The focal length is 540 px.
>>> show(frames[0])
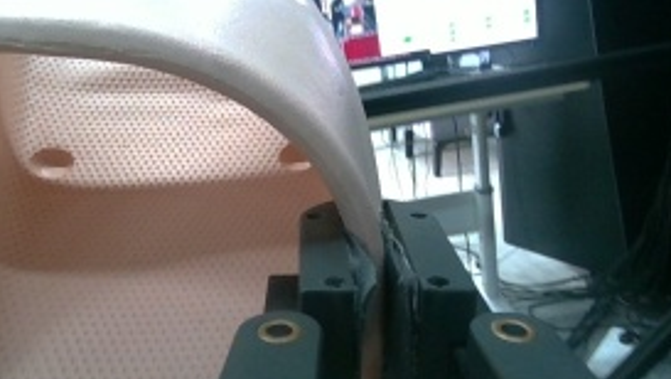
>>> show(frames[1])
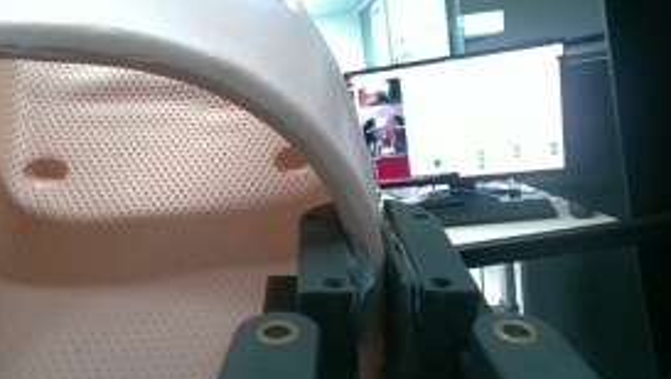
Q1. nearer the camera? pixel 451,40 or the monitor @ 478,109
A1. the monitor @ 478,109

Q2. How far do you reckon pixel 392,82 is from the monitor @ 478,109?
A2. about 0.26 m

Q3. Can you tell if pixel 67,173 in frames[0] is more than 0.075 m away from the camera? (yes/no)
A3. yes

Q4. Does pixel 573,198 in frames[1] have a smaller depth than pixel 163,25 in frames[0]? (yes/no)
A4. no

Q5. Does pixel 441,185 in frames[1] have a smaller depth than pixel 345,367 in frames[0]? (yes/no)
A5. no

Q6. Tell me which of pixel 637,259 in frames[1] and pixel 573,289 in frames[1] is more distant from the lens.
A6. pixel 573,289 in frames[1]

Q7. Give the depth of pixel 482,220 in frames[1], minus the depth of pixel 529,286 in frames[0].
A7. -0.44 m

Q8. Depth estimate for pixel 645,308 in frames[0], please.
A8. about 1.44 m

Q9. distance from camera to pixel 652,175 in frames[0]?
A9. about 1.25 m

